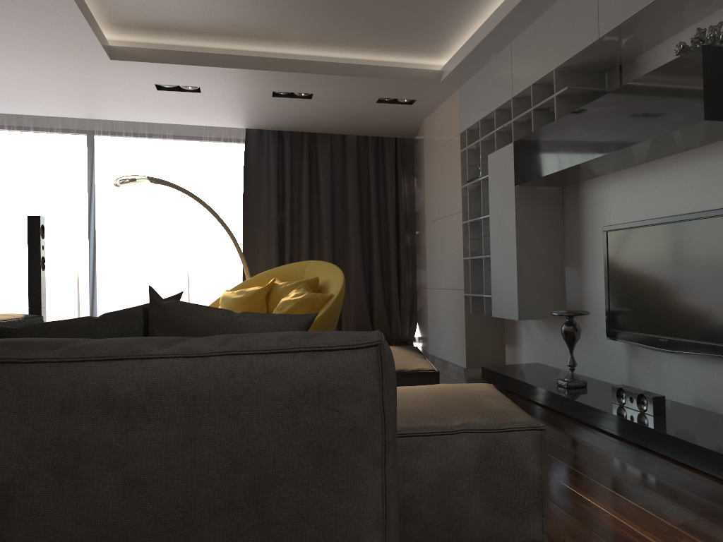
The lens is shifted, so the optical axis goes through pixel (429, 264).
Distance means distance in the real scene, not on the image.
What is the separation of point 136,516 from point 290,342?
494 mm

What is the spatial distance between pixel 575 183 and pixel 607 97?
1.13 meters

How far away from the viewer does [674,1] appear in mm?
2927

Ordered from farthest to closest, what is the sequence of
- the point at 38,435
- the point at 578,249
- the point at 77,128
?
the point at 77,128 > the point at 578,249 > the point at 38,435

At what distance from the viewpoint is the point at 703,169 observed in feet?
10.4

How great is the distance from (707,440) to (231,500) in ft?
6.69

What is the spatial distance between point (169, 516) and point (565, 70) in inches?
133

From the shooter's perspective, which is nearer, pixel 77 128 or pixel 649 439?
pixel 649 439

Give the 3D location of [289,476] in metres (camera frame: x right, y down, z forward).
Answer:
(-0.32, 0.48, 1.41)

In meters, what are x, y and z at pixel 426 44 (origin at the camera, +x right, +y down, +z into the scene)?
(-0.03, -1.77, 4.99)

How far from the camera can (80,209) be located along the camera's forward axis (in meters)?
6.64

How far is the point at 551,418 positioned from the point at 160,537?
8.32 ft

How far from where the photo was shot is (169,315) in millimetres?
1713

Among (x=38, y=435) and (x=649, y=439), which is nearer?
(x=38, y=435)

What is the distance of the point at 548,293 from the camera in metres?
4.51

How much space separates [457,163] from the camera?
5.64 m

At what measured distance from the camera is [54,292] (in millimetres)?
6542

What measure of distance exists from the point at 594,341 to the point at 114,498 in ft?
11.0

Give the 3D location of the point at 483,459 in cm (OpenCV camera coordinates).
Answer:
(15, 56, 179)

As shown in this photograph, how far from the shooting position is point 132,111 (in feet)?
19.9

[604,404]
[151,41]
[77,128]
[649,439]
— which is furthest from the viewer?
[77,128]

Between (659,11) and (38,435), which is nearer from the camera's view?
(38,435)

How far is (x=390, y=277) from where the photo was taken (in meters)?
7.58
